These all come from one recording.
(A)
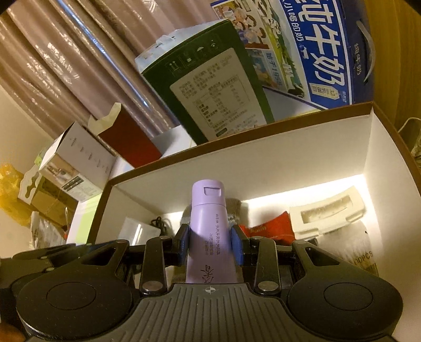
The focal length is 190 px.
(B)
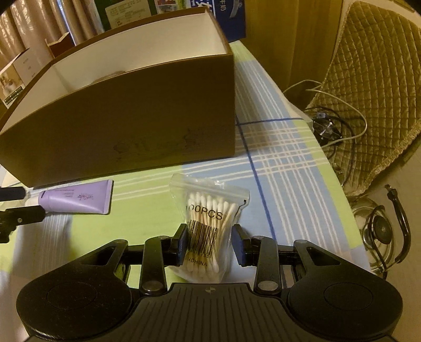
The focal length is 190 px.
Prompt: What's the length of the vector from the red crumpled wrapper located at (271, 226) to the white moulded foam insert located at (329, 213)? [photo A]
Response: Around 6.7 centimeters, point to point.

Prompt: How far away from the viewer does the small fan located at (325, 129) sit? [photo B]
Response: The camera is 59.9 centimeters from the small fan located at (325, 129).

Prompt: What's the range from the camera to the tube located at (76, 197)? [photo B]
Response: 19.1 centimeters or so.

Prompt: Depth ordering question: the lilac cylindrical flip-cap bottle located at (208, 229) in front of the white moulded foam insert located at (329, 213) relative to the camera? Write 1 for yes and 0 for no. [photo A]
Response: 1

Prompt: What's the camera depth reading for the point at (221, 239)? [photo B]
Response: Roughly 13.2 centimeters.

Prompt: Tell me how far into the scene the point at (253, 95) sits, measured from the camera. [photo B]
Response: It's roughly 26.8 centimeters from the lens.

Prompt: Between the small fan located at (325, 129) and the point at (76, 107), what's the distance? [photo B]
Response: approx 71.8 centimeters

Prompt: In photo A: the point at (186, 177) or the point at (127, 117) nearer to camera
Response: The point at (186, 177) is nearer.

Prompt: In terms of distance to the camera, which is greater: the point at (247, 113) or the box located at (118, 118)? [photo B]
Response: The point at (247, 113) is farther.

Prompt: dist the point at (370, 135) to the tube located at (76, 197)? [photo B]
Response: The distance is about 72.2 centimeters.

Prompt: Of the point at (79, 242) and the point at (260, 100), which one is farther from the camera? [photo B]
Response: I'd go with the point at (260, 100).

